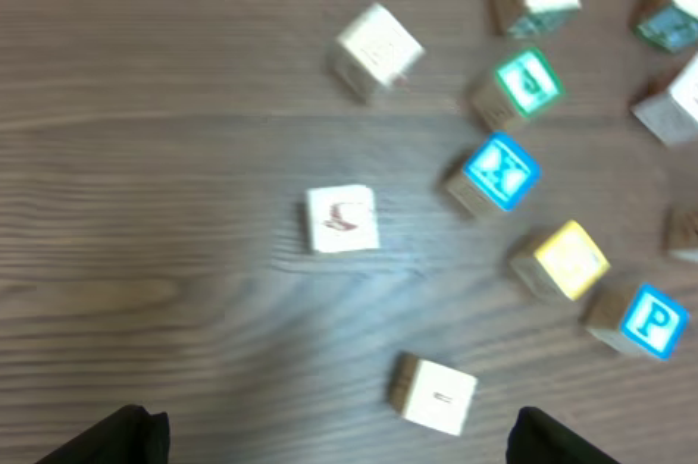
Input: How far ahead of your fingertips is the butterfly cube at (500, 175), counting only the way the gripper faces?
Output: 16.8 cm
Input: Find the gripper displacement, left-right and up-down in the camera view, that aligns it with the butterfly cube at (500, 175).
Output: right by 9.2 cm, up by 0.7 cm
Input: Which way should I jog the tool to line it up with the yellow block at (575, 263), left or right?
Output: right
